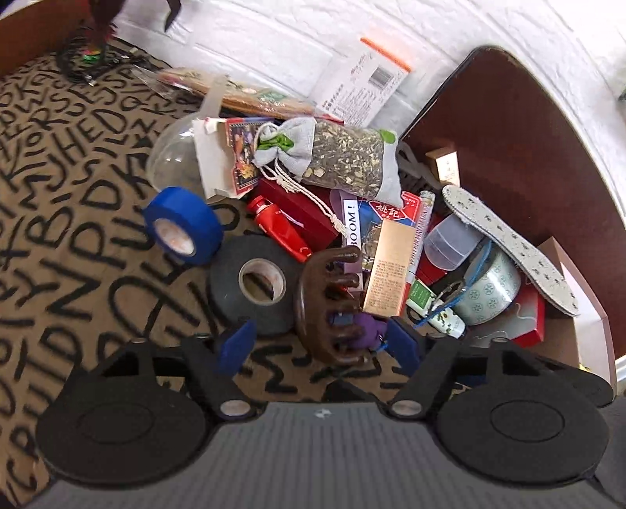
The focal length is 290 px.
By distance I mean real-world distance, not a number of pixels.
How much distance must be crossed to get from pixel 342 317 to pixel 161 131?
0.240 metres

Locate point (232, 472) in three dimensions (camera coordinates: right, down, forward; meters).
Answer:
(-0.016, 0.037, 0.039)

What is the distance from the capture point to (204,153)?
167 mm

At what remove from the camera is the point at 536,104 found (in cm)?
22.7

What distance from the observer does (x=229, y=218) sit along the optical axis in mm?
227

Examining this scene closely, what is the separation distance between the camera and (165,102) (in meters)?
0.257

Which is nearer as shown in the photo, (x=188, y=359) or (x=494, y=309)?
(x=188, y=359)

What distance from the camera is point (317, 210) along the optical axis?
0.789 ft

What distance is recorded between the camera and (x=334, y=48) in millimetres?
267

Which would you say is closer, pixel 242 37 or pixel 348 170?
pixel 348 170

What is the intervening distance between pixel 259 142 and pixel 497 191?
0.293 metres

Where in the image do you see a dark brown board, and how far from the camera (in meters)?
(520, 157), 0.278 meters

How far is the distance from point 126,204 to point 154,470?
0.205 metres

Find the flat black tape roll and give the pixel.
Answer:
[254,286]

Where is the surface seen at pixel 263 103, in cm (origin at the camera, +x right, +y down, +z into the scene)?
(-5.6, -14.8, 24.7)

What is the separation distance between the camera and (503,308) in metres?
0.257

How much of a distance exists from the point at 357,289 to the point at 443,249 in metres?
0.090

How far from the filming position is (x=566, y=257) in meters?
0.321

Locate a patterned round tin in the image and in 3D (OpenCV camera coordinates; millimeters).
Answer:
(489, 290), at (168, 30, 258)

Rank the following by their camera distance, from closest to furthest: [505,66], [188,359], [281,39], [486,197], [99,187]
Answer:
[188,359], [99,187], [505,66], [281,39], [486,197]
